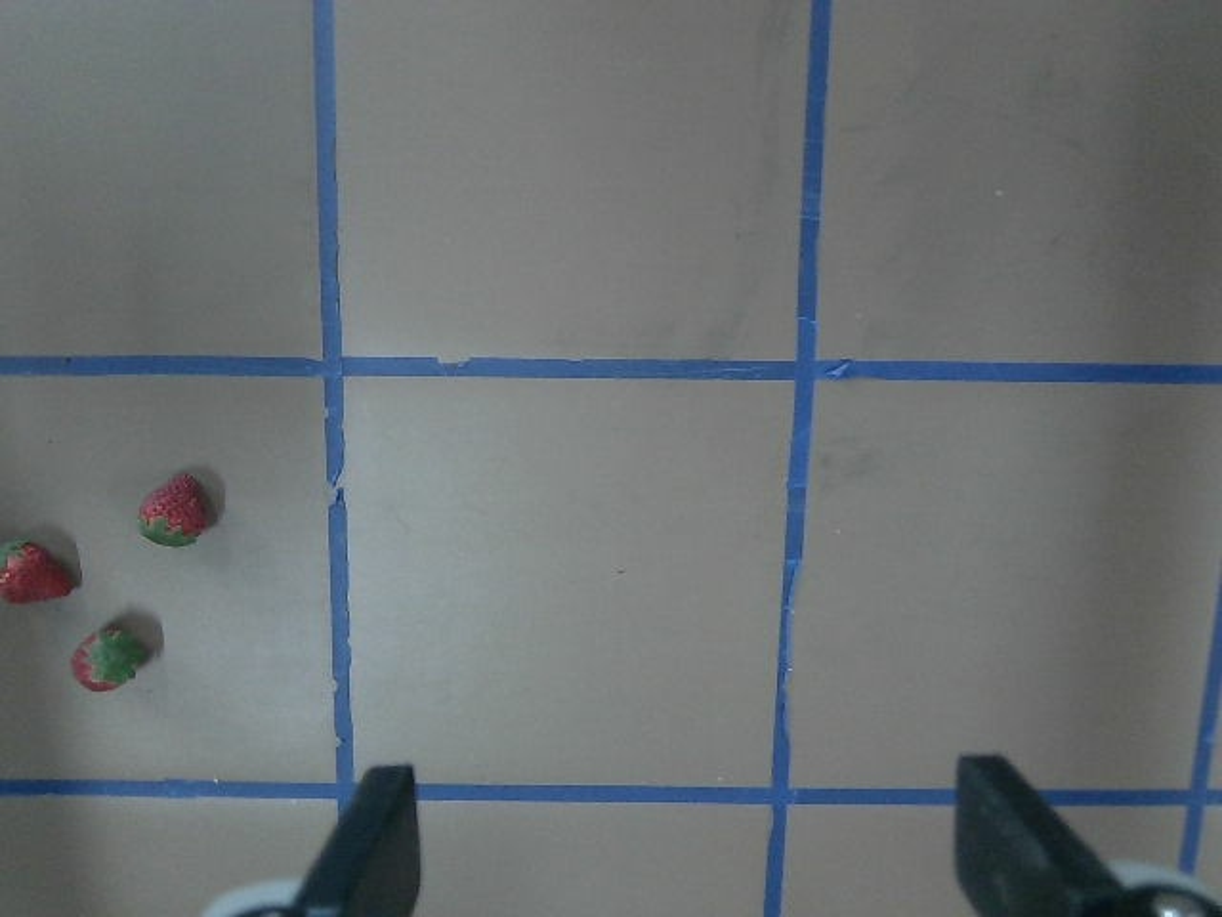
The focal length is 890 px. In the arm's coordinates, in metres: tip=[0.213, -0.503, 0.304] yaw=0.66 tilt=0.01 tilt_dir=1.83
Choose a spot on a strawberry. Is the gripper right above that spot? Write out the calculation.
Strawberry: pixel (31, 577)
Spot straight below the gripper: (640, 515)
Error right in the image ≈ -0.312 m
Error up in the image ≈ -0.021 m
Image right, in the arm's axes = (cos(yaw), sin(yaw)) = (cos(0.66), sin(0.66)) = (0.790, 0.613)
Image up, in the arm's axes = (-sin(yaw), cos(yaw)) = (-0.613, 0.790)
Move = error right · image right + error up · image up = -0.312 · (0.790, 0.613) + (-0.021) · (-0.613, 0.790) = (-0.234, -0.208) m
Target = tip + move = (0.213, -0.503) + (-0.234, -0.208) = (-0.021, -0.711) m
Length of the move = √((-0.234)² + (-0.208)²) = 0.313 m
Lined up (within 0.02 m)? 0.313 ≥ 0.02, so no
